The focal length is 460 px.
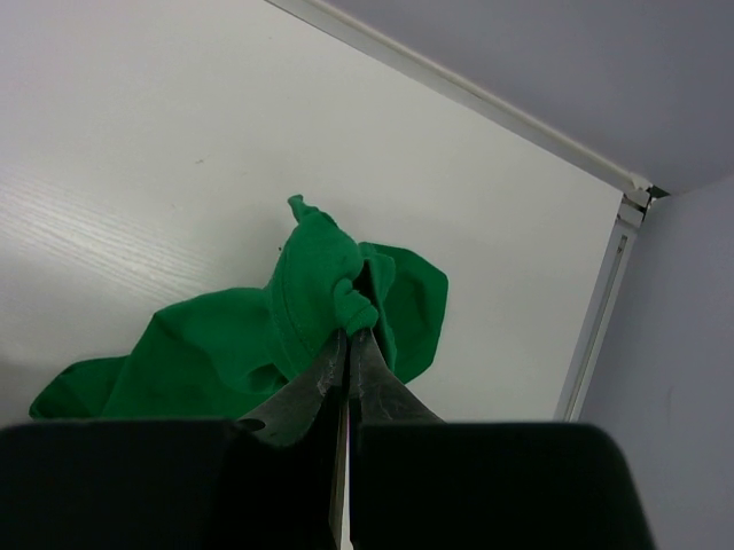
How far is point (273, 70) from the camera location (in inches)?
18.82

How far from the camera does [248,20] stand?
0.479 meters

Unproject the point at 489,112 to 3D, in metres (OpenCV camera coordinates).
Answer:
(0.142, -0.196, 0.534)

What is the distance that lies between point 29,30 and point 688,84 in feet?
2.051

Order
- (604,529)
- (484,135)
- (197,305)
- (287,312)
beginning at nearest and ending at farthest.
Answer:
(604,529) → (287,312) → (197,305) → (484,135)

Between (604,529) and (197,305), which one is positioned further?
(197,305)

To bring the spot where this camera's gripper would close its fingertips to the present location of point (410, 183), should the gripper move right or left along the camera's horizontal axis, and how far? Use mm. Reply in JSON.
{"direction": "right", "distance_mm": 49}

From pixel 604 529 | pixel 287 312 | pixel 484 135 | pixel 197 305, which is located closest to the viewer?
pixel 604 529

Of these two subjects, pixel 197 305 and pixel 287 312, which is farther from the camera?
pixel 197 305

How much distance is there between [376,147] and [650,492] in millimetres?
447

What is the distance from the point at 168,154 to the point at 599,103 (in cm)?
45.2

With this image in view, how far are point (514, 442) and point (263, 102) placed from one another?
0.494m

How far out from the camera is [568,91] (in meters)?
0.487

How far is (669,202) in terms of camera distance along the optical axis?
0.576 metres

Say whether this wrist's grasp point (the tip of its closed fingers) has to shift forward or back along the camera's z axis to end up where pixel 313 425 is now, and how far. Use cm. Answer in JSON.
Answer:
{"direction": "back", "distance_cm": 7.6}

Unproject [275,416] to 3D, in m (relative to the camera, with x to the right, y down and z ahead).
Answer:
(-0.016, 0.024, 0.079)

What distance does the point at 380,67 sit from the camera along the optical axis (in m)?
0.506

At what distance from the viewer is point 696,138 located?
47.1 centimetres

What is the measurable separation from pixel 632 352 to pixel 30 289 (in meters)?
0.635

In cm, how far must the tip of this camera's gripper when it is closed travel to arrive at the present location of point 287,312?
2.8

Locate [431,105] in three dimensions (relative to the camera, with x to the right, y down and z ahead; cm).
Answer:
(7.1, -19.6, 51.3)

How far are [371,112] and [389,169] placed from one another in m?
0.066

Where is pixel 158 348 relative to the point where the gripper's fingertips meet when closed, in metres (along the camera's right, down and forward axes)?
(-0.182, 0.044, 0.252)

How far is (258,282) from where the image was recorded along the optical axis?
1.456 feet

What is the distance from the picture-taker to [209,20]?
1.542ft

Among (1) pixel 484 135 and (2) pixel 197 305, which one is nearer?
(2) pixel 197 305

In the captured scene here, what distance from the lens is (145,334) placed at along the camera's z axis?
40.1 cm
